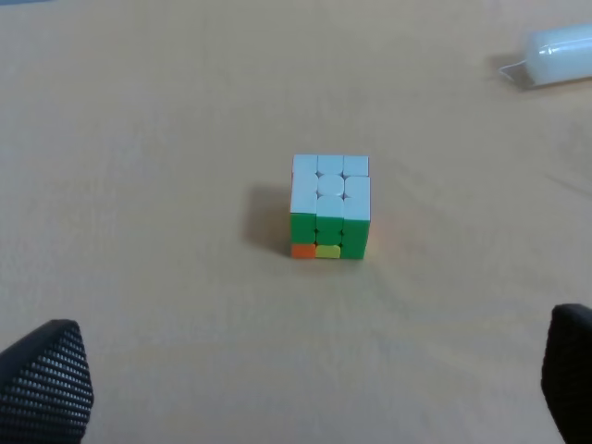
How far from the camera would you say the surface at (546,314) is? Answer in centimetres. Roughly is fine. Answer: 32
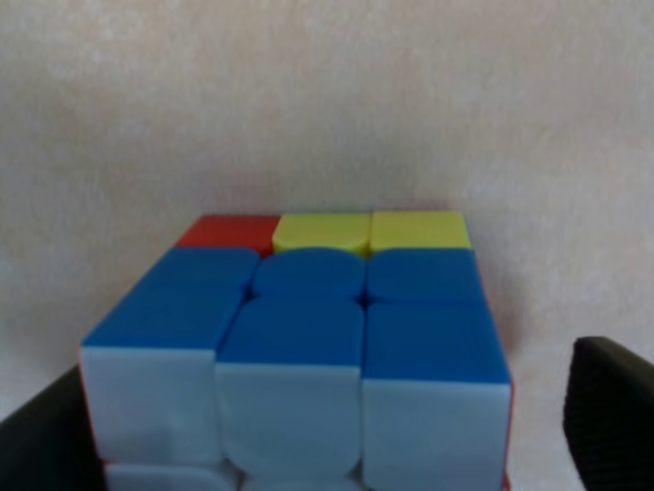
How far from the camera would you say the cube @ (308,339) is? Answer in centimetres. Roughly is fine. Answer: 9
